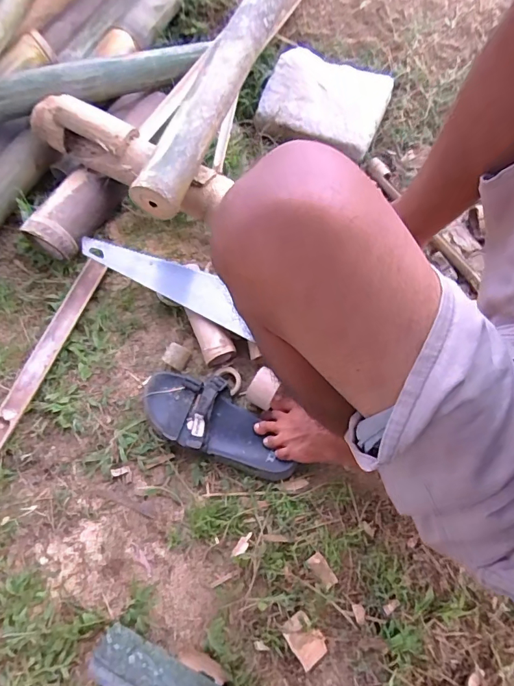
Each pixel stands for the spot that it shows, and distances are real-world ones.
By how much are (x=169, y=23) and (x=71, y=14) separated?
225mm

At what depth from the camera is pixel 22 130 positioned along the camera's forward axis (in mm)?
908

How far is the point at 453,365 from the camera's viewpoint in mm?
279

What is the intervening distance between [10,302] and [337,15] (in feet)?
3.199

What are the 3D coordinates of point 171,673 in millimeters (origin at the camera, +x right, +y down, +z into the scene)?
(-110, 424, 554)

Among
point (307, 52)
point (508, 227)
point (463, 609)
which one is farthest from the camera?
point (307, 52)

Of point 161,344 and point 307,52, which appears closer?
point 161,344

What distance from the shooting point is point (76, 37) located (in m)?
1.010

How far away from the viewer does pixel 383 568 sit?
0.631 meters

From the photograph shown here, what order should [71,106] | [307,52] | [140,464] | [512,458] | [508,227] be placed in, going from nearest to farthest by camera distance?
1. [512,458]
2. [508,227]
3. [140,464]
4. [71,106]
5. [307,52]

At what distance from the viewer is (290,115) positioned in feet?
2.971

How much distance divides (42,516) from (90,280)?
433mm

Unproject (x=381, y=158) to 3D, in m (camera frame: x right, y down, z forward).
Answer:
(0.267, -0.393, 0.922)

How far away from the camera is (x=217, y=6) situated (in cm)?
111.3

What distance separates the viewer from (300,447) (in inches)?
26.35

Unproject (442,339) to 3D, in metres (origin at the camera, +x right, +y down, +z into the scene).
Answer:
(0.120, -0.002, 0.279)

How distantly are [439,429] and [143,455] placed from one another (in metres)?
0.548

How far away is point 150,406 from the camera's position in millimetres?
719

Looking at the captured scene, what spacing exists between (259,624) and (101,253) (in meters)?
0.656

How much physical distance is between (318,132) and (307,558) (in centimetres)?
80.2

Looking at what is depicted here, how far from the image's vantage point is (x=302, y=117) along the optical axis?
89.9 centimetres

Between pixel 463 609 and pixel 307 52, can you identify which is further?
pixel 307 52
